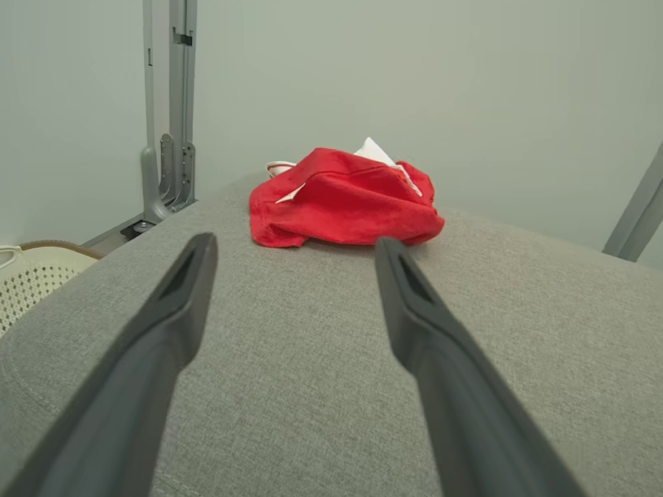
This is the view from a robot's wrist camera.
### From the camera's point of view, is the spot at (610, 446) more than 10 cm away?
yes

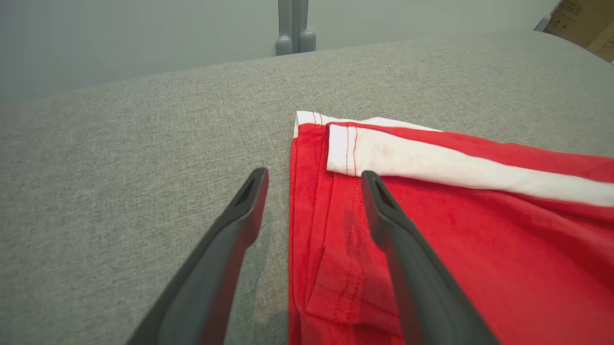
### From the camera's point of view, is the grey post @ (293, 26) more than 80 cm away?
no

